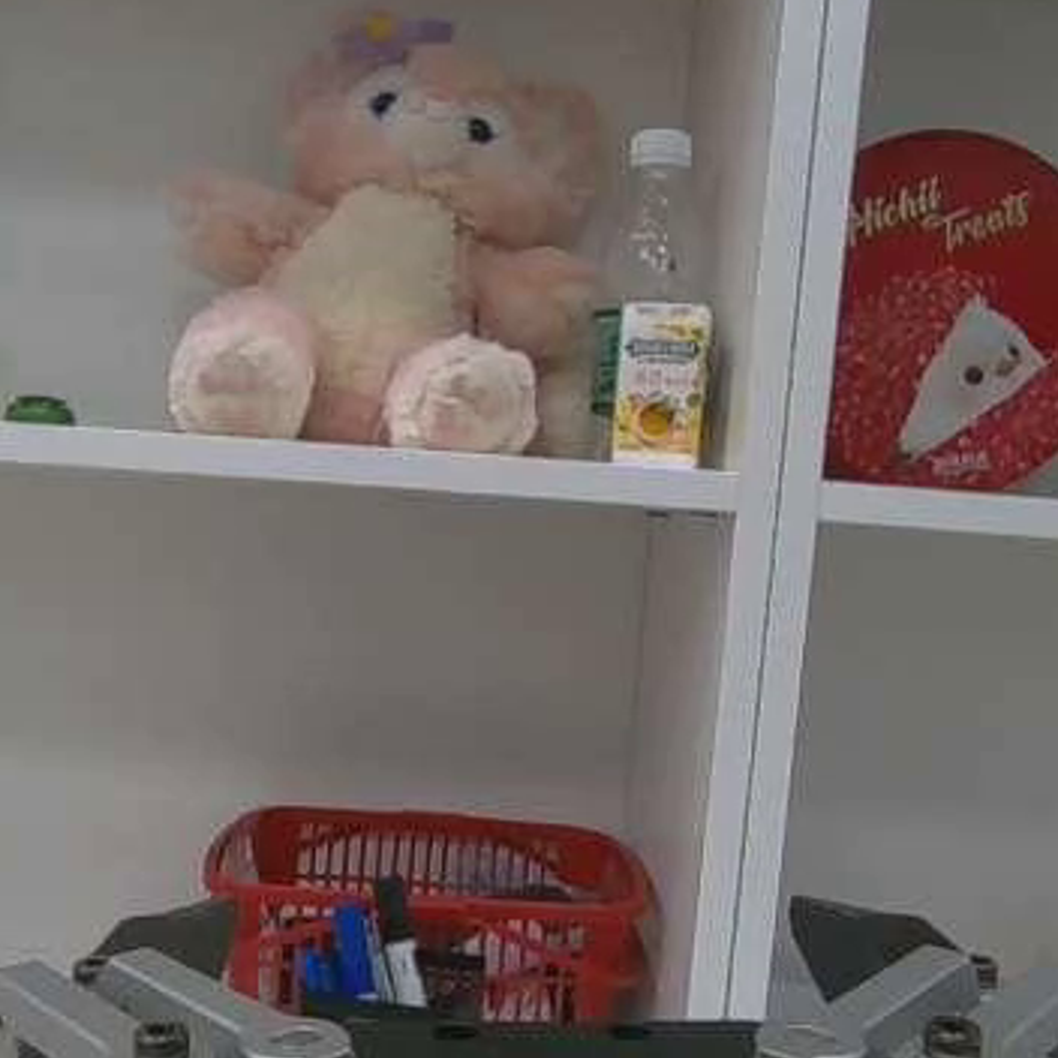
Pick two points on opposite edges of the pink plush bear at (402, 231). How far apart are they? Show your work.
True span ≈ 21.9 cm
Edges: (183, 217), (561, 242)
Apparent span = √((561 - 183)² + (242 - 217)²) = 379 px
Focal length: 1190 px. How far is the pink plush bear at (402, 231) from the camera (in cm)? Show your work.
Depth = focal length · true span / apparent span = 1190 · 21.9 / 379 = 68.8 cm
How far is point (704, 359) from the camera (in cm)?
56.2
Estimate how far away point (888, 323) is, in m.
0.686
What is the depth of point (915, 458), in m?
0.695
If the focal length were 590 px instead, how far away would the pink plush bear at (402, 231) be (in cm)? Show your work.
Depth = focal length · true span / apparent span = 590 · 21.9 / 379 = 34.1 cm
